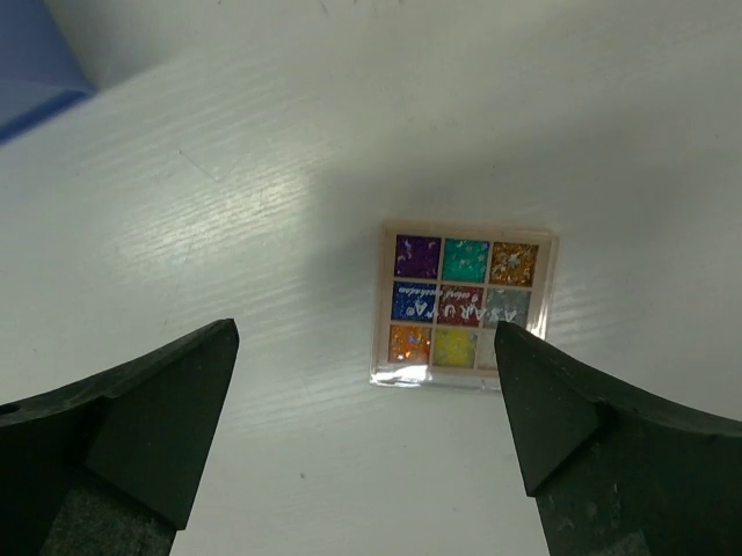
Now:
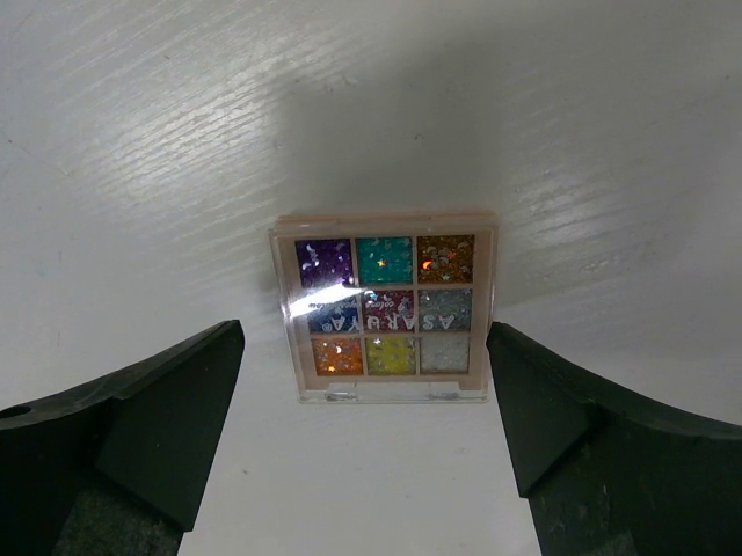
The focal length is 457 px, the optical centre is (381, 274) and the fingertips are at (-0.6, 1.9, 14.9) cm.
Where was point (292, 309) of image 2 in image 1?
[381, 295]
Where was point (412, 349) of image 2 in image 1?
[473, 344]
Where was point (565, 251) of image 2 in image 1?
[608, 267]
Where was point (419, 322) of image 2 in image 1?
[484, 317]
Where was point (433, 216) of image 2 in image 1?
[506, 227]
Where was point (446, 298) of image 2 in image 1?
[509, 298]
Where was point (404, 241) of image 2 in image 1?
[482, 245]
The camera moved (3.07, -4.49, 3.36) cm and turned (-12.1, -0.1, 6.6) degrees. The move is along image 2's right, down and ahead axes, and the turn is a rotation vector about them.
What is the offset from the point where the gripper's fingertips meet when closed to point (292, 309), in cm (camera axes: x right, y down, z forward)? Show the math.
Same point in image 1: (381, 295)
Lens distortion: small
With the camera's turn undone = (381, 295) rotated by (12.1, 0.1, -6.6) degrees = (379, 198)
Parallax in y = 198 − 309 = -111 px
Pixels from centre = 198 − 274 = -76 px
Depth = (focal length × move down − pixels from centre × move ahead) / parallax = (457 × (-4.49) − (-76) × 3.36) / (-111) = (-2051.93 − (-255.36)) / (-111) = -1796.57 / (-111) = 16.2 cm
Right of the camera = (x − centre x) × depth / focal length = (292 − 381) × 16.2 / 457 = -3.2 cm
Down from the camera = (y − centre y) × depth / focal length = (309 − 274) × 16.2 / 457 = 1.2 cm
Offset = (right, down, depth) − fingertips = (-3.2, 1.2, 16.2) − (-0.6, 1.9, 14.9) = (-2.6, -0.7, 1.3) cm
Between the fingers? maybe
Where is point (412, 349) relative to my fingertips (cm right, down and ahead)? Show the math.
Same point in image 1: (473, 344)
Lens distortion: small
With the camera's turn undone = (473, 344) rotated by (12.1, 0.1, -6.6) degrees = (475, 236)
Parallax in y = 236 − 349 = -113 px
Pixels from centre = 236 − 274 = -38 px
Depth = (focal length × move down − pixels from centre × move ahead) / parallax = (457 × (-4.49) − (-38) × 3.36) / (-113) = (-2051.93 − (-127.68)) / (-113) = -1924.25 / (-113) = 17.0 cm
Right of the camera = (x − centre x) × depth / focal length = (412 − 381) × 17.0 / 457 = 1.2 cm
Down from the camera = (y − centre y) × depth / focal length = (349 − 274) × 17.0 / 457 = 2.8 cm
Offset = (right, down, depth) − fingertips = (1.2, 2.8, 17.0) − (-0.6, 1.9, 14.9) = (1.8, 0.9, 2.1) cm
Between the fingers? no
